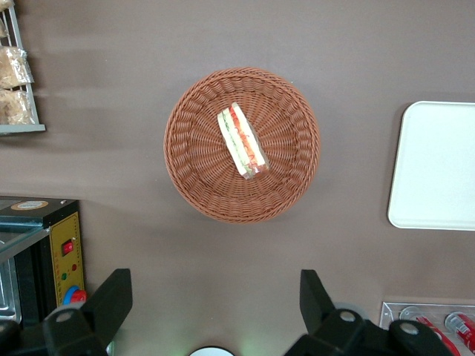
What's the depth of the reddish-brown wicker basket in this frame? About 59.9 centimeters.
Quick one: is the reddish-brown wicker basket under 50 centimeters wide? Yes or no? Yes.
